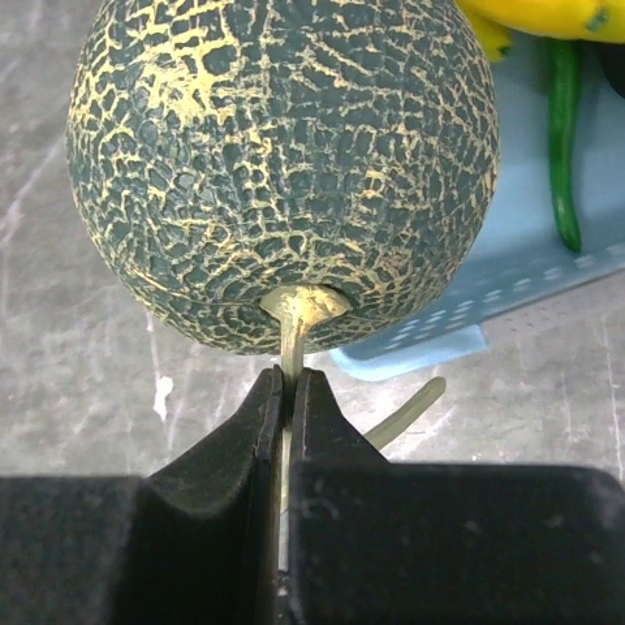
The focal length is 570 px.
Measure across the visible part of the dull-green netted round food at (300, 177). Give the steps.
Actual size ≈ 9.9 cm
Opposite edges: (72, 177), (495, 177)
Size in pixels = 495 - 72 = 423 px
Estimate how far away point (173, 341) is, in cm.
38.8
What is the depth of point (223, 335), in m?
0.145
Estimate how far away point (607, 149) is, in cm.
27.4
